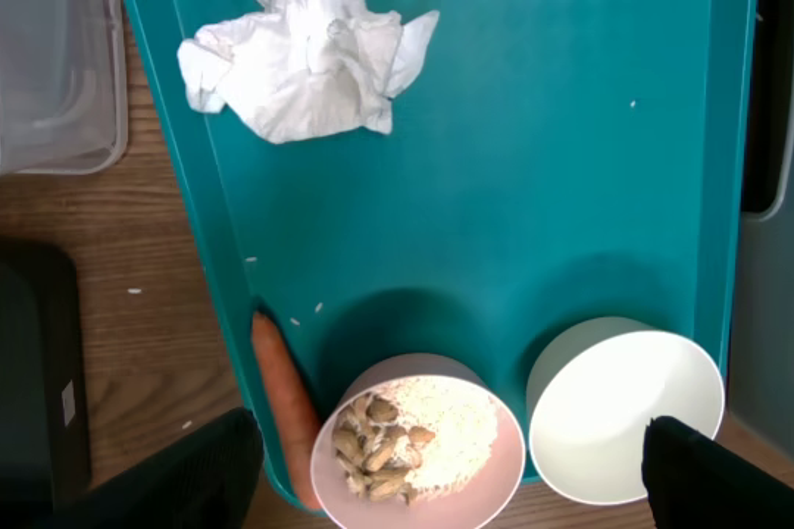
Input: Suppose a hand presses on the camera-view left side of the carrot and shoves it sideways; will the carrot go toward the gripper or away from the gripper?
Output: Toward the gripper.
Input: From the camera's view, to sweep the carrot away from the gripper, do you sweep to the left?
Output: Yes.
